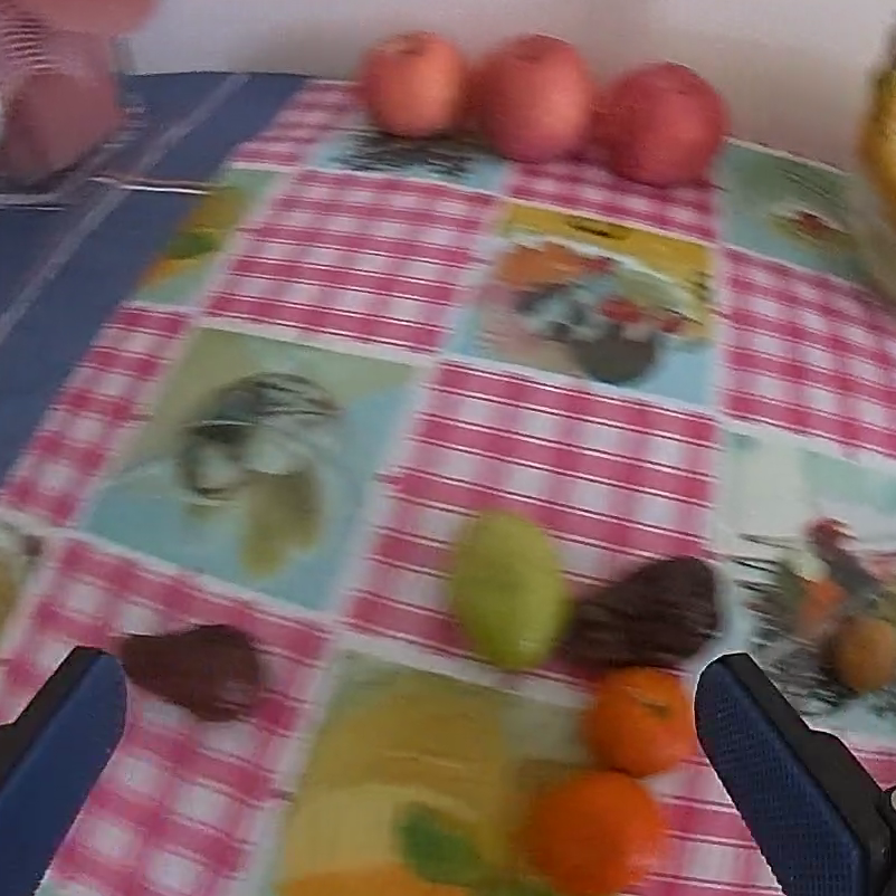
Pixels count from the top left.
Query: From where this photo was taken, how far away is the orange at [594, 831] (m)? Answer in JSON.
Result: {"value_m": 0.164}
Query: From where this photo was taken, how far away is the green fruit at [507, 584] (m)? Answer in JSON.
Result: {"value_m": 0.206}
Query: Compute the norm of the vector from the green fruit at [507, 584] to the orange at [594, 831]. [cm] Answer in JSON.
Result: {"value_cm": 8.0}
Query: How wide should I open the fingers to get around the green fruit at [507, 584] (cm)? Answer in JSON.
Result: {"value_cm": 3.7}
